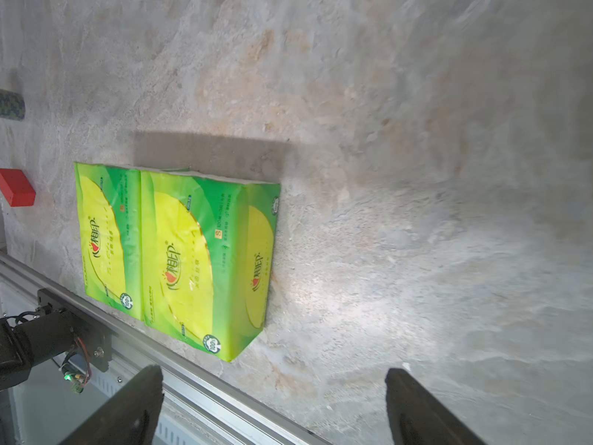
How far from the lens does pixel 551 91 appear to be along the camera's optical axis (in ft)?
0.519

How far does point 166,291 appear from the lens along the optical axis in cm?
20.2

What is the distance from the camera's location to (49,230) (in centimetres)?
39.0

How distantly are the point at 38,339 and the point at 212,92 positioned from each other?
0.412m

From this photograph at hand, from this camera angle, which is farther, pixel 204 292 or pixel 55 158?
pixel 55 158

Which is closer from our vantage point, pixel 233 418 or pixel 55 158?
pixel 233 418

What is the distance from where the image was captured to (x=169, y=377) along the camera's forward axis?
11.95 inches

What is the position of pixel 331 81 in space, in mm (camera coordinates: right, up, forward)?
(25, 99, 199)

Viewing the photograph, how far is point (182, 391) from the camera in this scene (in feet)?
0.979

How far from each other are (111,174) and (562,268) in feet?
1.096

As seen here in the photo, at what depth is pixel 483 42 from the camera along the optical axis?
0.545 ft

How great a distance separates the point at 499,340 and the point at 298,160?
18.5 cm

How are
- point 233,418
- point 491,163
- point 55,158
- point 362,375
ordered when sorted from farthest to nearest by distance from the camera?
point 55,158 → point 233,418 → point 362,375 → point 491,163

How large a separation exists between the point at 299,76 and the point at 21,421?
97.7 centimetres

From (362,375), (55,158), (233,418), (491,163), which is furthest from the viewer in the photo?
(55,158)

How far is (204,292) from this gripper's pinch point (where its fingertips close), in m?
0.117

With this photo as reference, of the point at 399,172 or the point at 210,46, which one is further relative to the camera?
the point at 210,46

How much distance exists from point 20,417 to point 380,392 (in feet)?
2.984

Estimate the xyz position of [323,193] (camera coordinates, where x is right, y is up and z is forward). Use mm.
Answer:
(21, 21, 211)

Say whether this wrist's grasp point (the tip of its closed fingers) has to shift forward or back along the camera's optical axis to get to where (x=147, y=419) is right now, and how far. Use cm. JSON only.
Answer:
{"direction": "back", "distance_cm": 1.9}

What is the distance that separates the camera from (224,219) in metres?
0.177

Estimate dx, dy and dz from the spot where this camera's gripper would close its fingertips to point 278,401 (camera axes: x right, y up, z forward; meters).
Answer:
(-0.010, -0.118, 0.158)

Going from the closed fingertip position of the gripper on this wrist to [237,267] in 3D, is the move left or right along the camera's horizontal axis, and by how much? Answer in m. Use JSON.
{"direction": "left", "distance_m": 0.036}

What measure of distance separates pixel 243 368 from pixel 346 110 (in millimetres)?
256

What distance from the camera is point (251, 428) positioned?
10.29 inches

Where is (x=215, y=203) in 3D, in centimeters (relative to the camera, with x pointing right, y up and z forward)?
(-6.0, 1.3, 17.8)

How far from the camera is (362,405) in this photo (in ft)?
0.713
